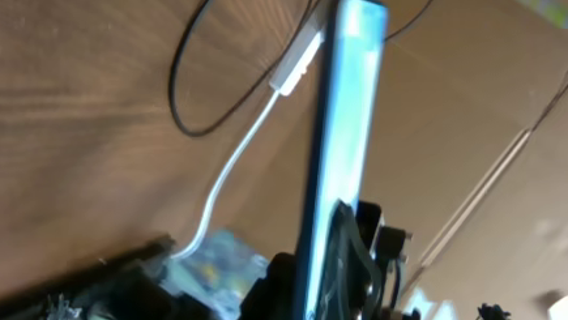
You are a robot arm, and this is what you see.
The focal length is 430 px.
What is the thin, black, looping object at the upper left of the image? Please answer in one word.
Cable
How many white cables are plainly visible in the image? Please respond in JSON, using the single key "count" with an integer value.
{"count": 1}
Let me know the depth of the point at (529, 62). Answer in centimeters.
92.9 cm
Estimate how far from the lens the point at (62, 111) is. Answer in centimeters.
28.0 cm
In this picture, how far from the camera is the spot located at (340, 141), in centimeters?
17.4 cm
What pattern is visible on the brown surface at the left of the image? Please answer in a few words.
Wood grain
